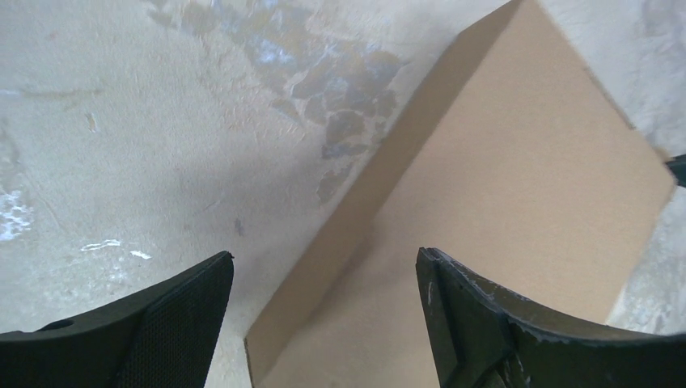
**Question:** How much farther from the camera is the surface at (357, 30) than the surface at (402, 159)?
**Answer:** Depth-wise, the surface at (357, 30) exceeds the surface at (402, 159) by 4.3 centimeters.

**Question:** Roughly how far is the surface at (19, 110) from the surface at (608, 145) in the actual scene?
**Answer:** The vector from the surface at (19, 110) to the surface at (608, 145) has a length of 33.9 centimeters.

**Question:** How far from the camera would you say the surface at (608, 145) is?
**Answer:** The camera is separated from the surface at (608, 145) by 22.9 centimeters.

**Question:** Camera-to-surface at (19, 110) range?
**Answer:** Looking through the camera, the surface at (19, 110) is about 16.8 centimeters away.

**Question:** In the actual world, the surface at (402, 159) is how far from the surface at (374, 360)?
**Answer:** The 3D distance between the surface at (402, 159) and the surface at (374, 360) comes to 10.5 centimeters.

**Question:** How far is the surface at (374, 360) from where the picture was taken?
**Answer:** The surface at (374, 360) is at a depth of 17.2 centimeters.

**Question:** From where this photo was taken, how far away is the surface at (239, 367)?
**Answer:** The surface at (239, 367) lies at roughly 20.7 centimeters from the camera.

